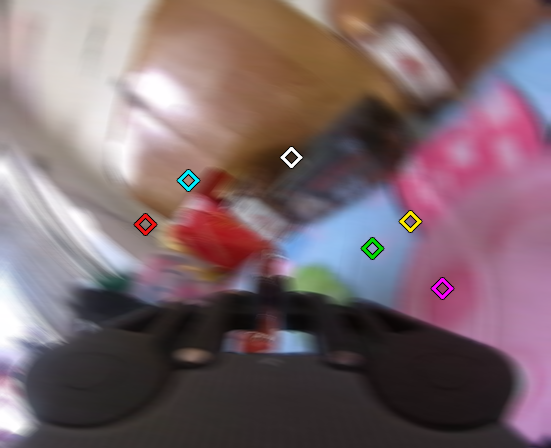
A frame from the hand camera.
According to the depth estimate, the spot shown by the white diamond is 54.4 centimeters from the camera.
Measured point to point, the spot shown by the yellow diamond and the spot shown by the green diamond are 4.6 centimeters apart.
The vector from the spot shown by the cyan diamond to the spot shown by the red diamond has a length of 35.5 centimeters.
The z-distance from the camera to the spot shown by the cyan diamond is 68.7 centimeters.
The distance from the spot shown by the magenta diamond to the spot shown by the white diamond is 45.5 centimeters.
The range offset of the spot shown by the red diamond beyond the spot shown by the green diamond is 67.7 centimeters.
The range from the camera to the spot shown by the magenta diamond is 13.1 centimeters.
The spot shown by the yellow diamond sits 19.9 centimeters from the camera.
